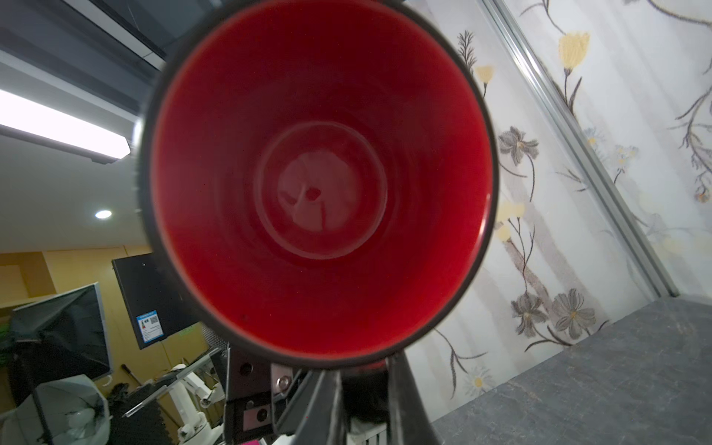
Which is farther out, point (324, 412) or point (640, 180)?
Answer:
Point (640, 180) is more distant.
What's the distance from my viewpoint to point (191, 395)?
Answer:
It's 1070 mm away.
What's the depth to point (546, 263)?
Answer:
Estimated at 646 mm.
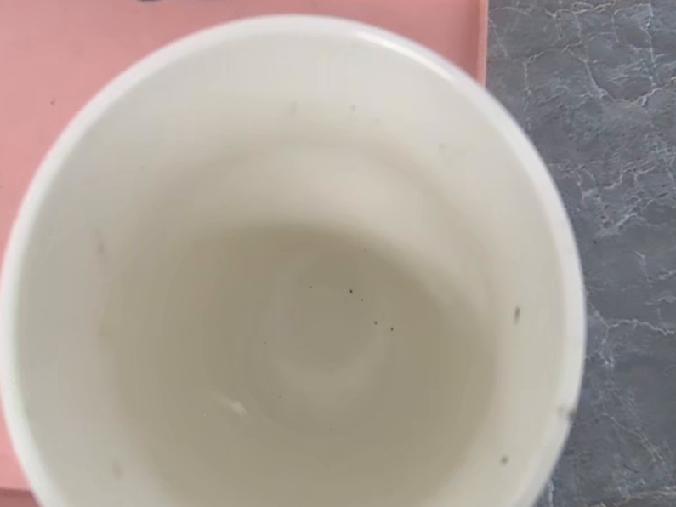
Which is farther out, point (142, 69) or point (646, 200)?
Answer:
Point (646, 200) is more distant.
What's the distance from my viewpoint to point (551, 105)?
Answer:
It's 207 mm away.
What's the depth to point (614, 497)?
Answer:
Estimated at 175 mm.
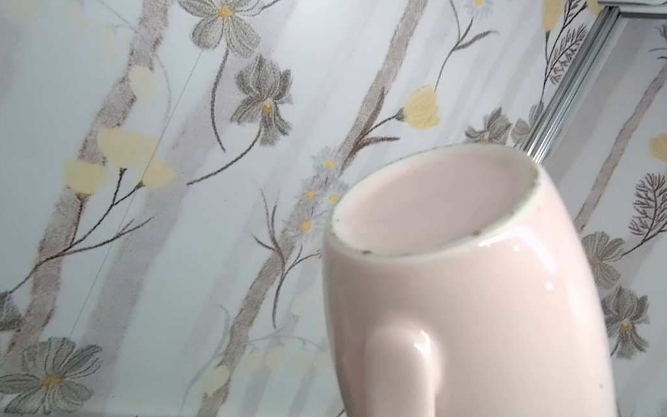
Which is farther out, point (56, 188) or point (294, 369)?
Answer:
Point (294, 369) is more distant.
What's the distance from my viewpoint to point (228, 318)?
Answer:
It's 683 mm away.
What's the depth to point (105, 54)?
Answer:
Estimated at 519 mm.
